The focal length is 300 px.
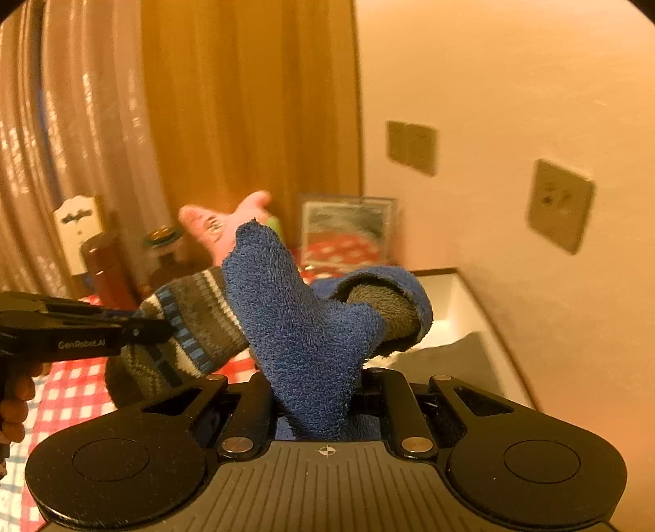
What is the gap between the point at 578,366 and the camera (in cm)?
26.7

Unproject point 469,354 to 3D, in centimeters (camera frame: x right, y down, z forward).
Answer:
(19.9, 10.0, 38.5)

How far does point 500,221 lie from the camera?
37.0 centimetres

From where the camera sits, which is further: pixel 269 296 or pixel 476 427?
pixel 269 296

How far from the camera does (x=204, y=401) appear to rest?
0.071 metres

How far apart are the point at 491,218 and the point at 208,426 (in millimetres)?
435

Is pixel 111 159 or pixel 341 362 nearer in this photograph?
pixel 341 362

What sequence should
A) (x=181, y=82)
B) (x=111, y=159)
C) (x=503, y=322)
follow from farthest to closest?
(x=111, y=159)
(x=181, y=82)
(x=503, y=322)

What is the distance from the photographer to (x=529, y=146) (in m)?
0.279

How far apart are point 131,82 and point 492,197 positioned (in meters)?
1.562

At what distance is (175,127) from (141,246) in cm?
27.7

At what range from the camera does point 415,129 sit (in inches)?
19.41

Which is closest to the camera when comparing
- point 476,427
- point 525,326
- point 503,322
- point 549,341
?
point 476,427

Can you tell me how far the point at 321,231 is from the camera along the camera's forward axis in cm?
67.1

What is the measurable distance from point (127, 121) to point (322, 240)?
124.3cm

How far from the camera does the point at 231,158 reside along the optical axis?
643 millimetres

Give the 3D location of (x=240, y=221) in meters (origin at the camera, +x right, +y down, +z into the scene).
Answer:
(-0.188, -0.133, 0.641)

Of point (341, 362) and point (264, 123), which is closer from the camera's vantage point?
point (341, 362)

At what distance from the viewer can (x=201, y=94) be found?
1.768ft

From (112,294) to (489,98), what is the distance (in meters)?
0.796

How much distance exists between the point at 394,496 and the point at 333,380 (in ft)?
0.143

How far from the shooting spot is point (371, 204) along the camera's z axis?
2.036 ft

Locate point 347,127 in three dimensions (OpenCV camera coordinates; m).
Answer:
(0.053, -0.385, 0.691)
